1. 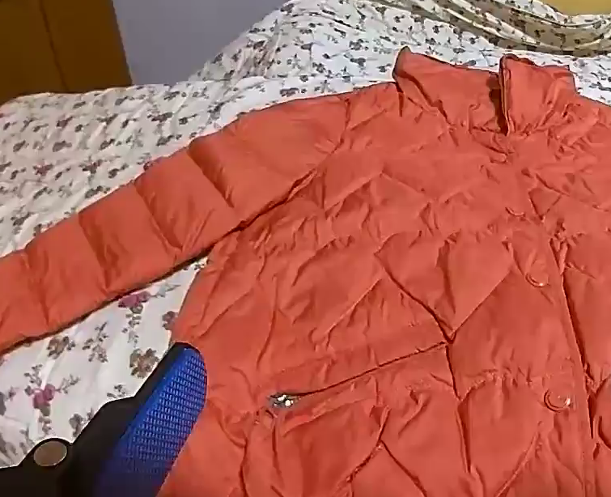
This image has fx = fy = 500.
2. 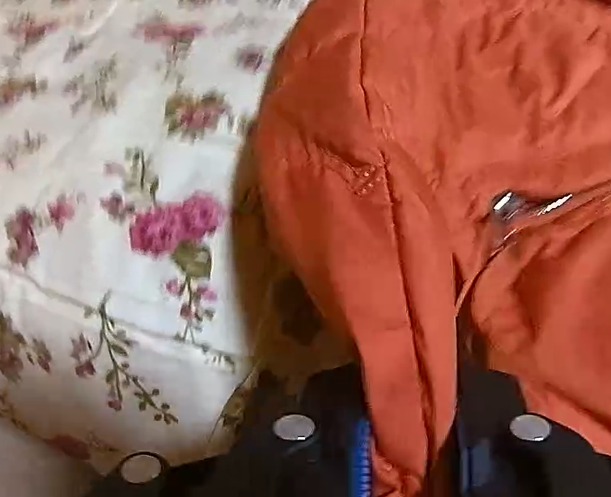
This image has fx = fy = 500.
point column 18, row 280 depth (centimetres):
14
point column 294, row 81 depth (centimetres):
16
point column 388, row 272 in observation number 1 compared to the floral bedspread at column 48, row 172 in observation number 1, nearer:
point column 388, row 272 in observation number 1
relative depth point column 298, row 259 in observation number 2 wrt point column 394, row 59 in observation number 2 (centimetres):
-5
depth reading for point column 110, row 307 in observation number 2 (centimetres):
14
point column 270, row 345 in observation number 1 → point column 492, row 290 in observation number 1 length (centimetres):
16
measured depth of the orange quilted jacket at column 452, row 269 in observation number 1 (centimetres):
35
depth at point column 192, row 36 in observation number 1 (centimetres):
171
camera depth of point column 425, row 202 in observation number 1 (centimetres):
41
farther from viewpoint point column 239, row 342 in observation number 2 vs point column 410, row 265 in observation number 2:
point column 239, row 342 in observation number 2
